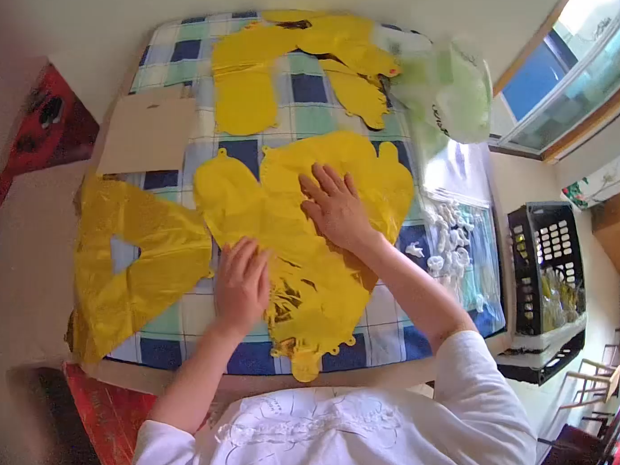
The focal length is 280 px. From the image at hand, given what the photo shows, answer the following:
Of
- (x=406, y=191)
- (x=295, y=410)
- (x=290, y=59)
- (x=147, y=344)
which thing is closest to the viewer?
(x=295, y=410)

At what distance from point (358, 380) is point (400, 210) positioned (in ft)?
0.984

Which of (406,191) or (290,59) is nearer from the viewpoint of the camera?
(406,191)

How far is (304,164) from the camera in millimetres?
484

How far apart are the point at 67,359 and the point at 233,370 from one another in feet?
1.167

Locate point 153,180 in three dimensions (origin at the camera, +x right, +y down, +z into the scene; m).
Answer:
(-0.280, -0.094, 0.432)

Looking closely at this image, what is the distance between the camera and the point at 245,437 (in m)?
0.245

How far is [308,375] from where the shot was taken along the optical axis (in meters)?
0.389

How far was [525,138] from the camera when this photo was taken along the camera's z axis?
1801 millimetres

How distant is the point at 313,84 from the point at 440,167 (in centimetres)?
32.3

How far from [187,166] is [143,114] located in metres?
0.176

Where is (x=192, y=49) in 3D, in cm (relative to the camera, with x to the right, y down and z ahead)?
(-27.9, -46.2, 53.0)

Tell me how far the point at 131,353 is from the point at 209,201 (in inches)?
11.75

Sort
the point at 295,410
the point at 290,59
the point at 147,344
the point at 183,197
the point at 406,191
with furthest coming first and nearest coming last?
the point at 290,59
the point at 406,191
the point at 183,197
the point at 147,344
the point at 295,410

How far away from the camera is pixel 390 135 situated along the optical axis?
0.516 meters

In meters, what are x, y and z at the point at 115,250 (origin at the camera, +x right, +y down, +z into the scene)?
(-0.336, 0.034, 0.392)

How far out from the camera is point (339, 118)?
0.515m

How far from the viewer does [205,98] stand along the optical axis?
48.4 cm

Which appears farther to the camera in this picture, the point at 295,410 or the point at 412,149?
the point at 412,149

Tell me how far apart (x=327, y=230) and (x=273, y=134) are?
0.673 ft

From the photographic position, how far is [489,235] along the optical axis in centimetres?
52.1

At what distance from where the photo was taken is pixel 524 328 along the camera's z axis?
524 millimetres
